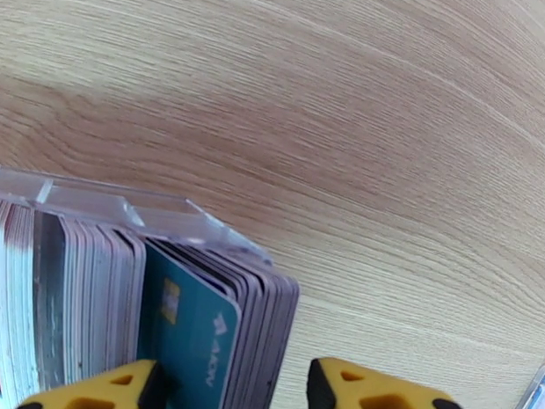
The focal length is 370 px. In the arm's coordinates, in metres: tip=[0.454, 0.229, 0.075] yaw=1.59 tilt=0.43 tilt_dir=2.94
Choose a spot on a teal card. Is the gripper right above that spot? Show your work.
Teal card: pixel (199, 348)
Where the gripper would land: (240, 376)
Gap right in the image ≈ -0.011 m
Gap up in the image ≈ 0.013 m
Image right, in the arm's axes = (cos(yaw), sin(yaw)) = (cos(1.59), sin(1.59)) = (-0.019, 1.000)
Image up, in the arm's axes = (-sin(yaw), cos(yaw)) = (-1.000, -0.019)
Move = gap right × image right + gap up × image up = -0.011 × (-0.019, 1.000) + 0.013 × (-1.000, -0.019) = (-0.013, -0.011) m
Goal = tip + move = (0.454, 0.229) + (-0.013, -0.011) = (0.441, 0.218) m
Distance to move = √((-0.013)² + (-0.011)²) = 0.017 m
Lined up (within 0.02 m)? 0.017 < 0.02, so yes
